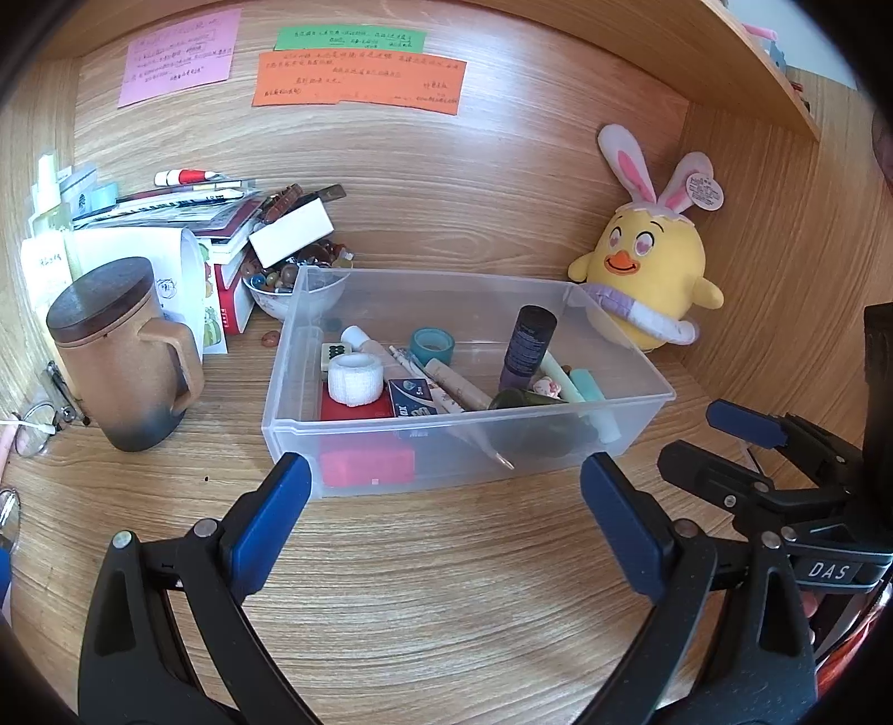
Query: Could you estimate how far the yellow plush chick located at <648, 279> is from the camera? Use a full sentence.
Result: Looking through the camera, the yellow plush chick located at <648, 279> is about 30.7 cm away.
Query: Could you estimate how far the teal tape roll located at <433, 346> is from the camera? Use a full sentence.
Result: Looking through the camera, the teal tape roll located at <433, 346> is about 30.8 cm away.
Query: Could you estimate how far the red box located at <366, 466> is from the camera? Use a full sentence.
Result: Looking through the camera, the red box located at <366, 466> is about 16.9 cm away.
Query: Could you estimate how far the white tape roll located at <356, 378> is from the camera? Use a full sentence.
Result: Looking through the camera, the white tape roll located at <356, 378> is about 21.2 cm away.
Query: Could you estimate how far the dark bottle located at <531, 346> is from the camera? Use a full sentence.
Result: Looking through the camera, the dark bottle located at <531, 346> is about 21.6 cm away.
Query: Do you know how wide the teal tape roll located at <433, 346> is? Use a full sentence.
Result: The width of the teal tape roll located at <433, 346> is 3.8 cm.
